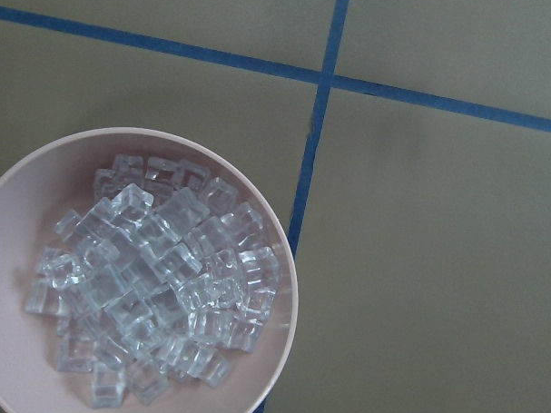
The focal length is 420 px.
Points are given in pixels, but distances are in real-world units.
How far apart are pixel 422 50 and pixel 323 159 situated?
0.116 metres

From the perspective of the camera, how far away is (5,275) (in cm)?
27.9

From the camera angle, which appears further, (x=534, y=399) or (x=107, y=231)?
(x=534, y=399)

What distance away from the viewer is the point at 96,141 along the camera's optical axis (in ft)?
0.814

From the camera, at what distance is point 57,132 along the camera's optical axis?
33.2cm

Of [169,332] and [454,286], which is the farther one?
[454,286]

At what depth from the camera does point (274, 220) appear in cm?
24.6

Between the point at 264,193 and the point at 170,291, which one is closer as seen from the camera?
the point at 170,291

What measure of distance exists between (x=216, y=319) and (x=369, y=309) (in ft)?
0.428

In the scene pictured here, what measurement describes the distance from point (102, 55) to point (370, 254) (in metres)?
0.266

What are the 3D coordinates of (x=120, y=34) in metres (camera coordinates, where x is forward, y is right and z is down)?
(0.327, -0.121, -0.134)

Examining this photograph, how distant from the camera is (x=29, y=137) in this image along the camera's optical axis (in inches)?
13.07

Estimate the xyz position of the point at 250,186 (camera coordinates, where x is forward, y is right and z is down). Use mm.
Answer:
(245, -15, -12)

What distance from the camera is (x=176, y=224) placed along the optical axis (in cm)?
28.3

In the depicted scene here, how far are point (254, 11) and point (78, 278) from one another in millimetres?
237

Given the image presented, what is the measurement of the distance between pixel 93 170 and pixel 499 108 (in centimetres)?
31.3

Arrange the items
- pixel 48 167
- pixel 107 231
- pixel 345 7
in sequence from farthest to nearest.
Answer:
pixel 345 7 > pixel 107 231 > pixel 48 167

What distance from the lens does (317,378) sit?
0.350m

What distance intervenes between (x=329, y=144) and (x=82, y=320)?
0.735 ft

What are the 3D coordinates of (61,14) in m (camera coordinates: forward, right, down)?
(0.325, -0.167, -0.149)

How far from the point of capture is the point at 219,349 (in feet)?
0.991

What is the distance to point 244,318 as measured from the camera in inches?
11.63

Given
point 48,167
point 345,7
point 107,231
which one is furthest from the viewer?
point 345,7
